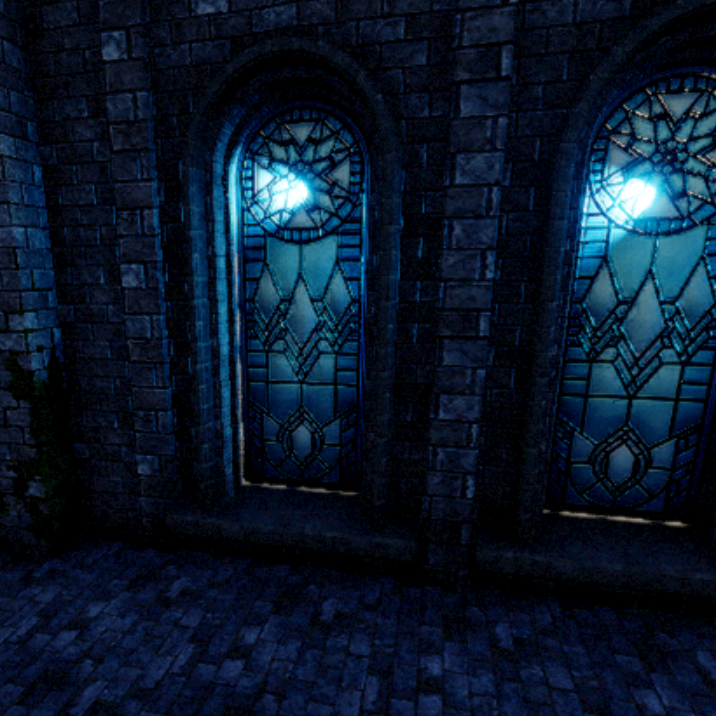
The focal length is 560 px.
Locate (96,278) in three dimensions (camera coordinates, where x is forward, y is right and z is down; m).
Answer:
(5.41, -2.62, -0.79)

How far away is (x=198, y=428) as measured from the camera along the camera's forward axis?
5.21 m

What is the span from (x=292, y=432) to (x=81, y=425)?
2.31 metres

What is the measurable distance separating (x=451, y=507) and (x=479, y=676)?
148 cm

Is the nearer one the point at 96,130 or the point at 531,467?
the point at 531,467

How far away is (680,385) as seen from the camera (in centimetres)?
528

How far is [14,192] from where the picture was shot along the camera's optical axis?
493 centimetres

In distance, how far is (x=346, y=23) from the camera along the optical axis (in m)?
4.80

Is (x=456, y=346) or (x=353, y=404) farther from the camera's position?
(x=353, y=404)

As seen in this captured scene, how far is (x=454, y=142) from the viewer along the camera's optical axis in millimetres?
4773

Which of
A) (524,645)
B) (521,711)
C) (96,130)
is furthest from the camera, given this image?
(96,130)

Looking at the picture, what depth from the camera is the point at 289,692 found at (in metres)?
3.82

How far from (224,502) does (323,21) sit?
4.35 meters

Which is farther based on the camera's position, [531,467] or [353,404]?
[353,404]

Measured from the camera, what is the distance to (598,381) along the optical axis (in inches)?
211

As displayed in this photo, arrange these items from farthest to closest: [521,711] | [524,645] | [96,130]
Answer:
[96,130] → [524,645] → [521,711]

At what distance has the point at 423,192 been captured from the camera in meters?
4.92

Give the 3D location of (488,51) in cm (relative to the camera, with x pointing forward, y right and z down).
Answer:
(465, 92, -225)

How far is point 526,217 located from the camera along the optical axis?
485 centimetres

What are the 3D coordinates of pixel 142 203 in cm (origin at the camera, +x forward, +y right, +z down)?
(516, -203, -142)

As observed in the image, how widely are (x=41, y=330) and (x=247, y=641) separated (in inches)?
141

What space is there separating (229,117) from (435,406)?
307 centimetres

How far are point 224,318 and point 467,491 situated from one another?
9.17ft
